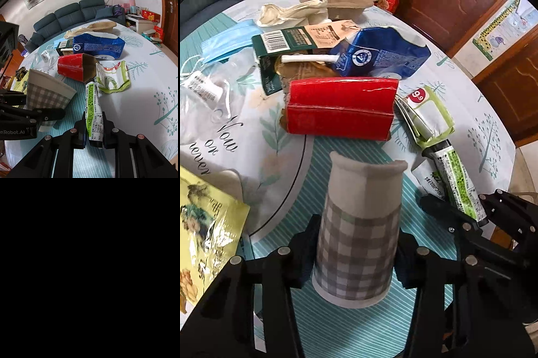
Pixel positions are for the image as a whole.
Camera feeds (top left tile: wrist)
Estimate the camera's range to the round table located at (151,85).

Roughly 14.4 cm from the viewpoint.

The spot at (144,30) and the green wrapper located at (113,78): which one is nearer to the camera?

Pretty sure it's the green wrapper located at (113,78).

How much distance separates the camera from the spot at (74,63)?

Its depth is about 17.2 cm.

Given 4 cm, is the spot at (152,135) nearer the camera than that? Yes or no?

No

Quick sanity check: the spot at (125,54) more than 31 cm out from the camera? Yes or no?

No

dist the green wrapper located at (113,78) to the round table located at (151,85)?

My estimate is 8.8 cm.

